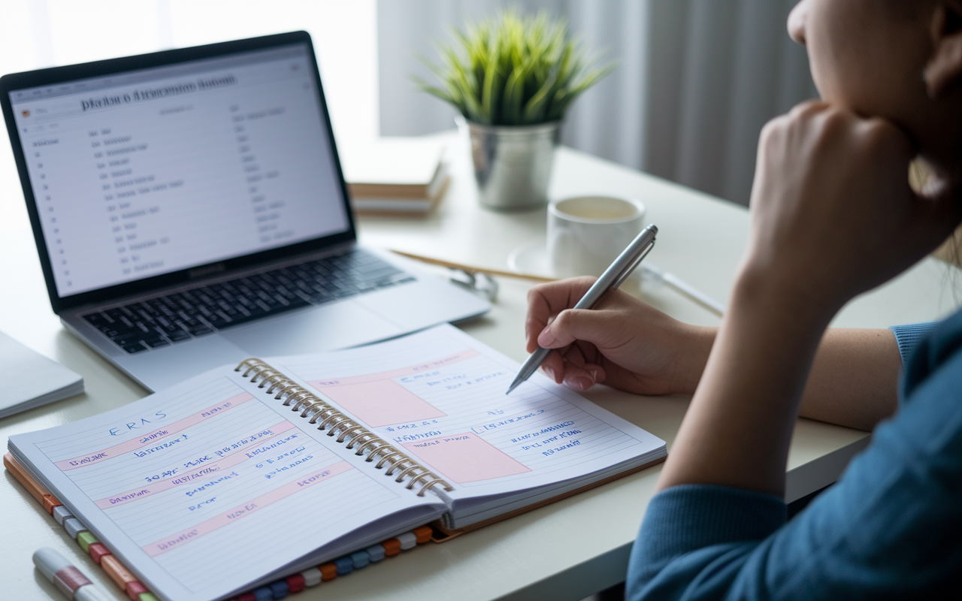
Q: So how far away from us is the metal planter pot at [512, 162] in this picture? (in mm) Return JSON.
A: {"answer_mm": 1211}
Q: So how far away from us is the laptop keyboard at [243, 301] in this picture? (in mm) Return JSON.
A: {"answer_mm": 989}
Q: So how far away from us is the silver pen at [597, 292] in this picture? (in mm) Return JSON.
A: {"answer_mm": 870}
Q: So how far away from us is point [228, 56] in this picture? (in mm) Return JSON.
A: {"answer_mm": 1036}
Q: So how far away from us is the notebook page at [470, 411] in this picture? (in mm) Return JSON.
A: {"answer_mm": 821}
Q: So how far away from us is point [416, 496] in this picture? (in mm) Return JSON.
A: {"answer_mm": 722}
